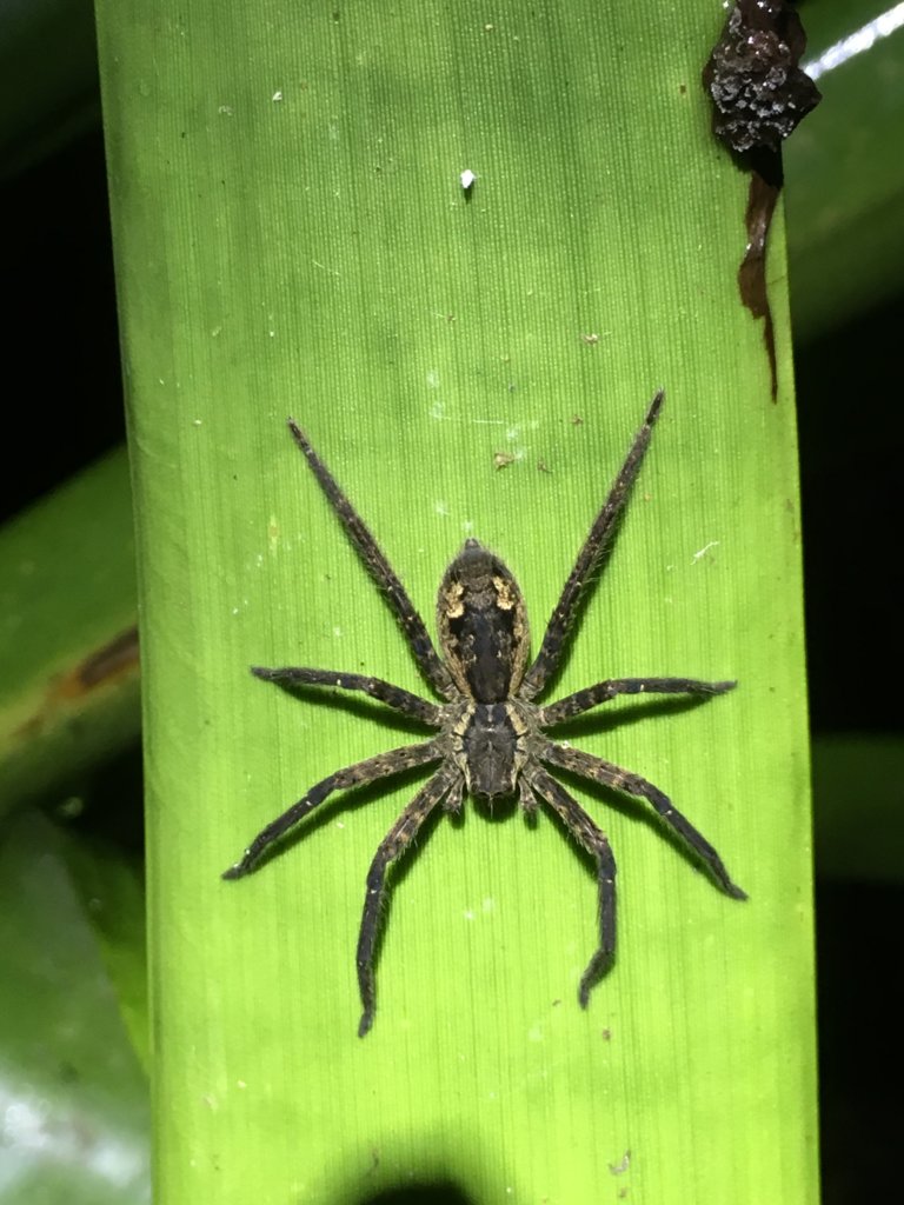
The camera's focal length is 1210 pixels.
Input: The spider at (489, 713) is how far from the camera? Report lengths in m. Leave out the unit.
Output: 0.097
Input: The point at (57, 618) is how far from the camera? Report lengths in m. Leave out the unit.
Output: 0.092
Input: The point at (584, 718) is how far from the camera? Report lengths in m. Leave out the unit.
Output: 0.093
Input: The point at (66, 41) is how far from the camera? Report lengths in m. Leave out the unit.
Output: 0.092
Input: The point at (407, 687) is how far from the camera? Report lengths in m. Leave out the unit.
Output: 0.092
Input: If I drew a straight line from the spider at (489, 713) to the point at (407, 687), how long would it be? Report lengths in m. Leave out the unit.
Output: 0.008
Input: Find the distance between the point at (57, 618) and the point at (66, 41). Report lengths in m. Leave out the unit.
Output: 0.044
